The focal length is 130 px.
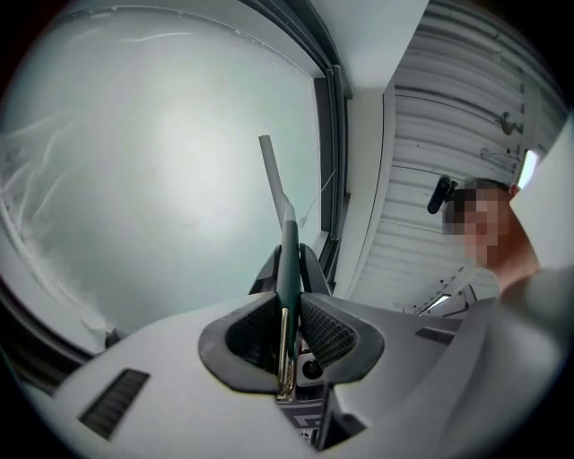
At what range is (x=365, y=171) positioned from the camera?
113.1 cm

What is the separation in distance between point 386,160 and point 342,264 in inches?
61.68

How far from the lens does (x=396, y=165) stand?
112.9 centimetres

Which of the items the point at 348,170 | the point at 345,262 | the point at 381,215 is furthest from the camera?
the point at 345,262

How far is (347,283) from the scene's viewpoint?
2.21 metres

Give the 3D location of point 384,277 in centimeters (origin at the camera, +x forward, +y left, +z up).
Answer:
(201.2, -171.2, -88.8)

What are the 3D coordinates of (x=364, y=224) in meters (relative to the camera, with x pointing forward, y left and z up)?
(1.460, -0.905, 0.033)

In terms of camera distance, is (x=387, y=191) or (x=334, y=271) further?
(x=334, y=271)

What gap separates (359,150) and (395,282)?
2322mm

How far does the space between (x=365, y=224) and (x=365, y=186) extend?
1.551 feet

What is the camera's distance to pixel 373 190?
1.20 metres

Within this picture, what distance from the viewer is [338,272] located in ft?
7.02

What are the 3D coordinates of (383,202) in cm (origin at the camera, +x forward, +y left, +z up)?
(128.1, -104.5, 27.5)

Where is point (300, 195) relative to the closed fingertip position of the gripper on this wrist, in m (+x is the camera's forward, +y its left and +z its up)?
(0.376, -0.042, 0.169)

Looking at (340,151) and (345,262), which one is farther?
(345,262)

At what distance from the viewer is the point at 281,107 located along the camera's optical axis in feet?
0.92

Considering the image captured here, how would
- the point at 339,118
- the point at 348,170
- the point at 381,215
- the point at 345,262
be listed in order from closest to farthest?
the point at 339,118 → the point at 348,170 → the point at 381,215 → the point at 345,262

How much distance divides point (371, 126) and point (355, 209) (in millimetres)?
838

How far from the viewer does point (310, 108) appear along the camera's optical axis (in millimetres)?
414

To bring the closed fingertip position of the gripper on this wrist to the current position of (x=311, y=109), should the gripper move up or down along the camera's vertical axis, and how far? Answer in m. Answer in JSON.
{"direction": "up", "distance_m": 0.510}

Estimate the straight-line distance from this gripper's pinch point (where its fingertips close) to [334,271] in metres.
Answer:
2.29

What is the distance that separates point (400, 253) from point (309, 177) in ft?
6.63

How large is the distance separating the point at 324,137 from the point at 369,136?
796 millimetres

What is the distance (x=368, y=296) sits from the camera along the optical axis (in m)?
2.45

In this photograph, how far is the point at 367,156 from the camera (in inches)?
41.07
